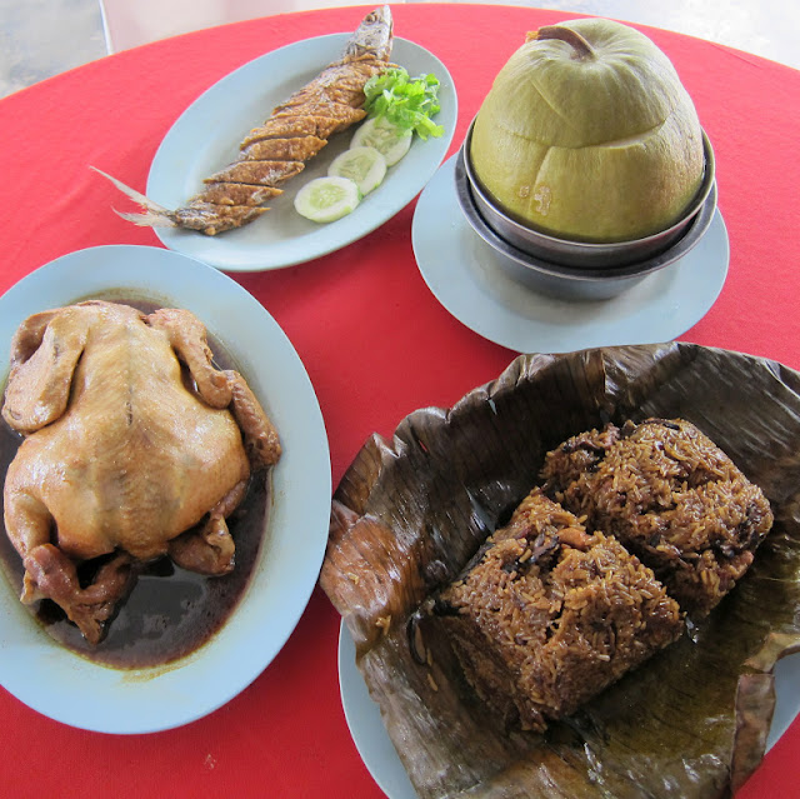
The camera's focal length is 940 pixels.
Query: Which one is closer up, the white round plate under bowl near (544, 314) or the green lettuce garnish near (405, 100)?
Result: white round plate under bowl
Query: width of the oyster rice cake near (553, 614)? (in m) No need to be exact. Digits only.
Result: 0.14
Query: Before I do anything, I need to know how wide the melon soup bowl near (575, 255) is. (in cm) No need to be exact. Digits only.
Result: 16
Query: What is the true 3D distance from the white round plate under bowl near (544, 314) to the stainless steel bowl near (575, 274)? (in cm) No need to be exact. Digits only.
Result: 7
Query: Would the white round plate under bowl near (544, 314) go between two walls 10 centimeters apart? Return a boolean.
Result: False
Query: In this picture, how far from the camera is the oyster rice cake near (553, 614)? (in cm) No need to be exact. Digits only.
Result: 60
